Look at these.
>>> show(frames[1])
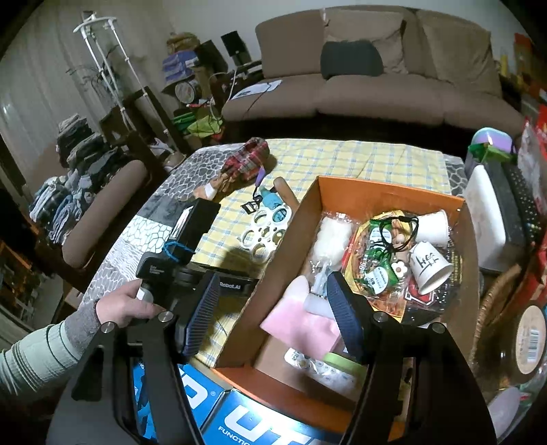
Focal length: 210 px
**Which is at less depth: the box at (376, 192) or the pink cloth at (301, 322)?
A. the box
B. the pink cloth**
B. the pink cloth

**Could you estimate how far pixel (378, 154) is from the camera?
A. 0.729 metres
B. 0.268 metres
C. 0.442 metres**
C. 0.442 metres

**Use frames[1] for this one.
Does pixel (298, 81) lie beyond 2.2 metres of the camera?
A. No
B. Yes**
A. No

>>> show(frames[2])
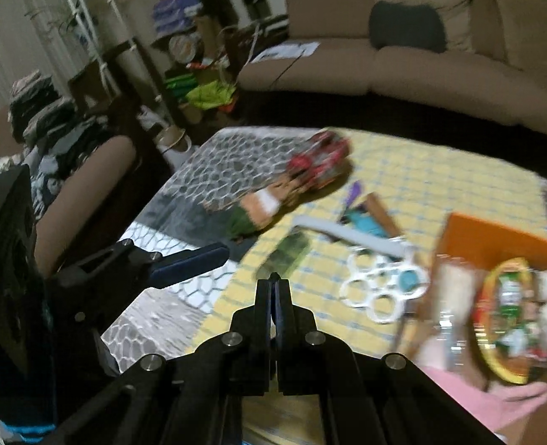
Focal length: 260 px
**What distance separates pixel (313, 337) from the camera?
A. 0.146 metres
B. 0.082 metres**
B. 0.082 metres

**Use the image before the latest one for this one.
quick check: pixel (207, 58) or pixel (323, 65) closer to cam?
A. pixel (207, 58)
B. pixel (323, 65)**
B. pixel (323, 65)

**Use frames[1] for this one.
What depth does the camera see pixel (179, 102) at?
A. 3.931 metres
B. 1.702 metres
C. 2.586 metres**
B. 1.702 metres

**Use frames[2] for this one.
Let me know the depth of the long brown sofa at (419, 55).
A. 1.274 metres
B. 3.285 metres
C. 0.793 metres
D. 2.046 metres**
C. 0.793 metres

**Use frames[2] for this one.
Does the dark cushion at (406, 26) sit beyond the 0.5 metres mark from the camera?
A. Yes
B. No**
A. Yes

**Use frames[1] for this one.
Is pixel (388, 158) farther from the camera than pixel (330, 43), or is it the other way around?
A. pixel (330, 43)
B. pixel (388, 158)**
A. pixel (330, 43)

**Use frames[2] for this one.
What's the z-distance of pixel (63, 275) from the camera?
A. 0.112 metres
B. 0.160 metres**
A. 0.112 metres

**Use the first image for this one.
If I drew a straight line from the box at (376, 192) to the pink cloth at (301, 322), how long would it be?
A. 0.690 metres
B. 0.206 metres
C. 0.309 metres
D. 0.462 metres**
B. 0.206 metres

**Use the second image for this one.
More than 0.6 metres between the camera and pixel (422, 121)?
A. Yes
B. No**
A. Yes

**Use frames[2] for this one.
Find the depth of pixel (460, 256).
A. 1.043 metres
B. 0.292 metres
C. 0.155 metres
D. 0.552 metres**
B. 0.292 metres

